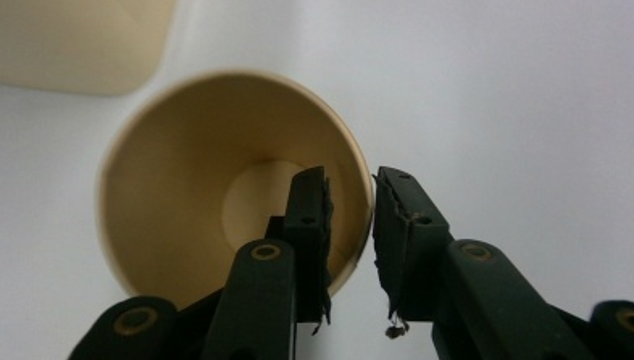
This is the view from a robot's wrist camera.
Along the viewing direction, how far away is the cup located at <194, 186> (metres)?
0.138

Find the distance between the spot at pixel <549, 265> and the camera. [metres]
0.162

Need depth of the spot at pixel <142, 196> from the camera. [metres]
0.108

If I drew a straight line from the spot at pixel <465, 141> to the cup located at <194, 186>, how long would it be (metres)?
0.128

